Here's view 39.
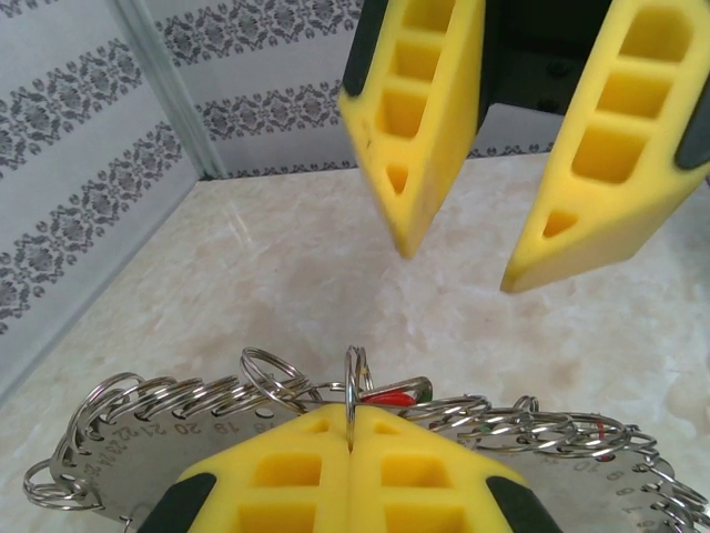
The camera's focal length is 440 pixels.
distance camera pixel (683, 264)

Roughly 38.1cm.

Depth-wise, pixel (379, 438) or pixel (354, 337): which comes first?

Pretty sure it's pixel (379, 438).

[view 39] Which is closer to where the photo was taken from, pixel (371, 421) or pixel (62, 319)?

Pixel (371, 421) is in front.

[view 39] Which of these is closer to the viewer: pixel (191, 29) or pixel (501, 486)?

Pixel (501, 486).

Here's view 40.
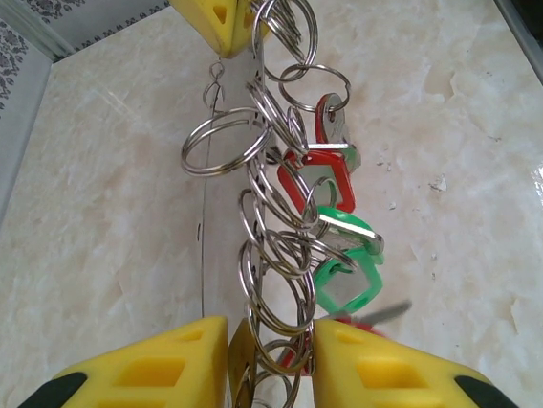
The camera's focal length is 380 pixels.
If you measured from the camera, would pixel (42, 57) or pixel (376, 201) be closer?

That's pixel (376, 201).

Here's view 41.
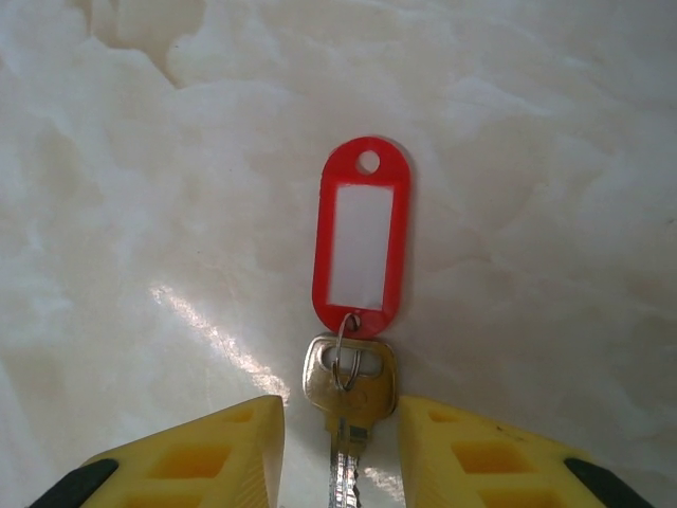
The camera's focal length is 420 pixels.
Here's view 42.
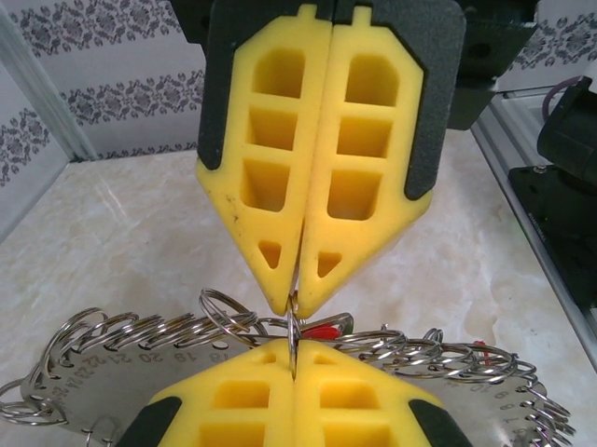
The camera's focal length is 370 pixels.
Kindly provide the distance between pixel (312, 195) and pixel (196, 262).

Just about 39.4cm.

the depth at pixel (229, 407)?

Maybe 7.3cm.

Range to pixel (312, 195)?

Somewhere near 7.7cm.

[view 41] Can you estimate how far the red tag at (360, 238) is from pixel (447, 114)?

Roughly 3.6cm in a straight line.

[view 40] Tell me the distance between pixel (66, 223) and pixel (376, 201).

Best guess: 40.7cm.

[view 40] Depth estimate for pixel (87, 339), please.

It's about 40.3cm away.

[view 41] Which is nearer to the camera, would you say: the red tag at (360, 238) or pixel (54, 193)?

The red tag at (360, 238) is in front.

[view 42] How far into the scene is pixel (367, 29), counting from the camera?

Close to 7.4cm.

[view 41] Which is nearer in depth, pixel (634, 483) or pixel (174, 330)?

Pixel (634, 483), by the look of it.

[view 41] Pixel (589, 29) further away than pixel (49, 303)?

no

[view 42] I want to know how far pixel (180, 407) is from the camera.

I'd say 6.2cm.

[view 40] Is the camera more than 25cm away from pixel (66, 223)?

yes

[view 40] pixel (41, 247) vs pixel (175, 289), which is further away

Pixel (41, 247) is the farther one.

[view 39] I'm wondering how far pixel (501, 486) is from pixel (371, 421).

Roughly 2.8cm in a straight line.

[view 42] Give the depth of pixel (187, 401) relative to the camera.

6.4cm, roughly.

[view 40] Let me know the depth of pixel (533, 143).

About 30.2cm from the camera.

